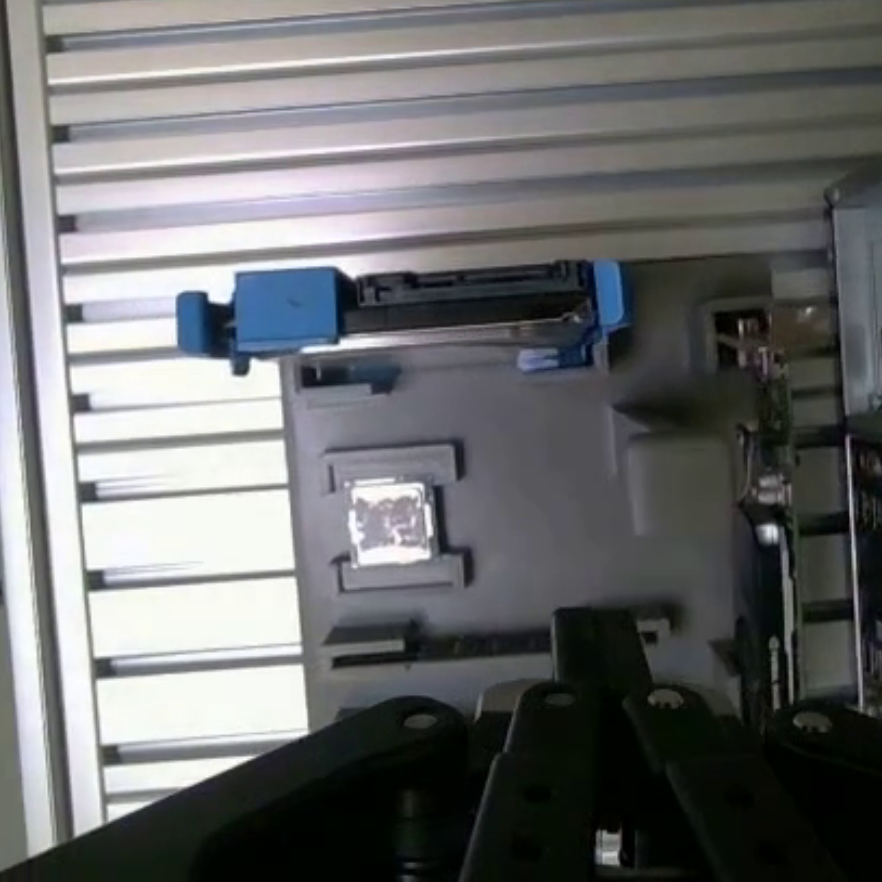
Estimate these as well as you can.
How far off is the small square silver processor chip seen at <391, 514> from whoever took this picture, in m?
0.359 m.
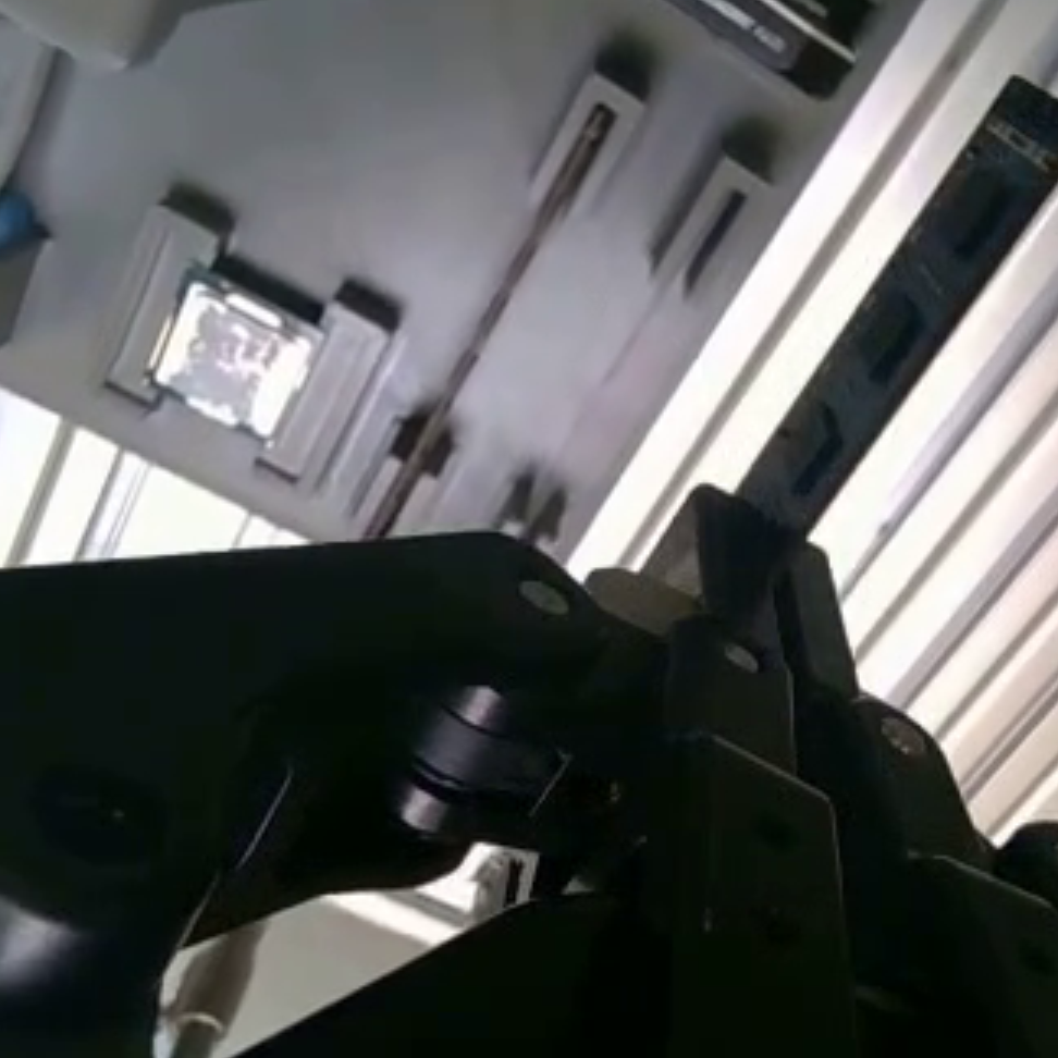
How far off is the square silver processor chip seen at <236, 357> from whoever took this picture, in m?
0.334 m.
